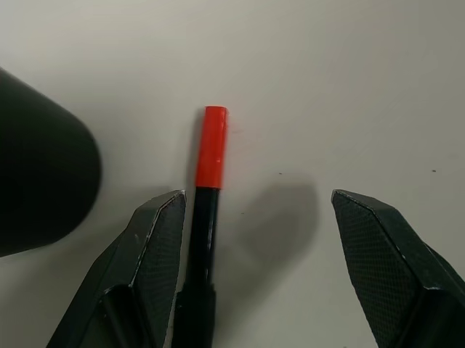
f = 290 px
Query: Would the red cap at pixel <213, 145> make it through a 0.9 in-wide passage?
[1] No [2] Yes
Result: [2] Yes
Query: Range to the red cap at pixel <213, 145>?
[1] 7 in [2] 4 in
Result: [2] 4 in
